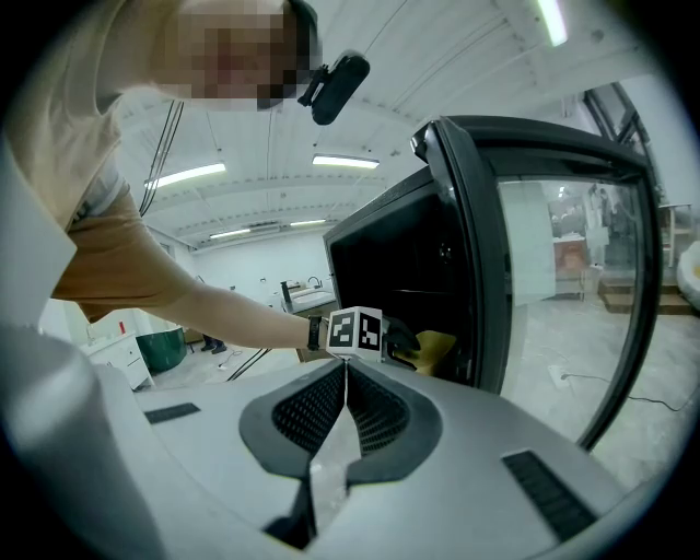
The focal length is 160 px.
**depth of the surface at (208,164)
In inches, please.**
About 68.0 in.

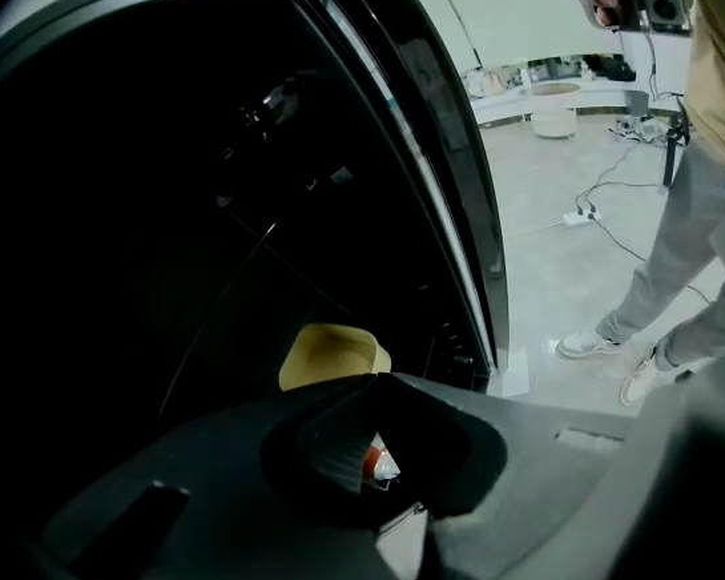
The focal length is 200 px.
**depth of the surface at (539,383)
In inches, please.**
About 22.5 in.

